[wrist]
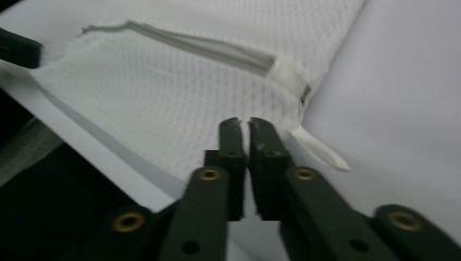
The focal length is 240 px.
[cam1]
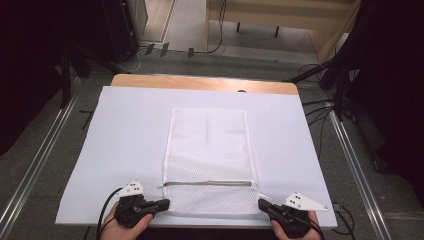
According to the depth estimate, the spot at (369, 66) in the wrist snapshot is 6 in from the camera.
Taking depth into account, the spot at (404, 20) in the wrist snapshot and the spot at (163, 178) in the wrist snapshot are 8 in apart.
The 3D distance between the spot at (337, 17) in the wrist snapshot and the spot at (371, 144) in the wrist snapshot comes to 5 in.
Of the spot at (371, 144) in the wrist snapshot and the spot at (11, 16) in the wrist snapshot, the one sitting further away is the spot at (11, 16) in the wrist snapshot.
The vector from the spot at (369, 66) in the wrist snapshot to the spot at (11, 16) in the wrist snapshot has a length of 24 in.
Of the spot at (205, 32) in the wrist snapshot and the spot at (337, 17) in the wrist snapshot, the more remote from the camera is the spot at (205, 32) in the wrist snapshot.
